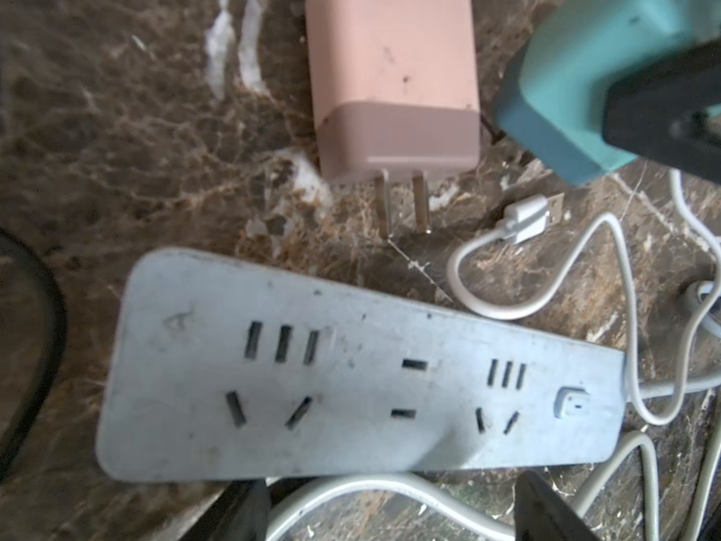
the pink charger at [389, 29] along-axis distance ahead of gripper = 36 mm
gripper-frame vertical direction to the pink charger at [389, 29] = Up
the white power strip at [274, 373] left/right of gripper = Left
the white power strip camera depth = 76 mm
